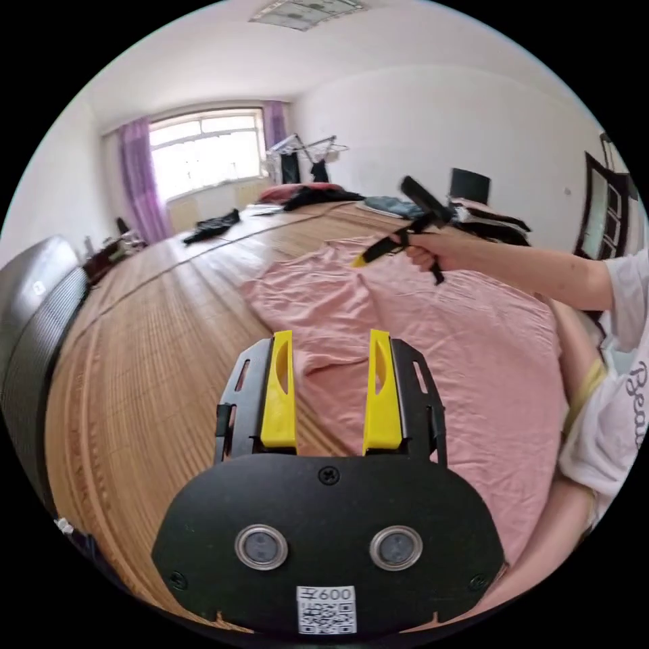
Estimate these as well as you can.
| far object pixel [316, 295] vs pixel [389, 175] | Pixel [389, 175] |
| measured depth of pixel [490, 320] | 15.2 inches |
| camera-to-pixel [487, 303] distance | 17.1 inches |
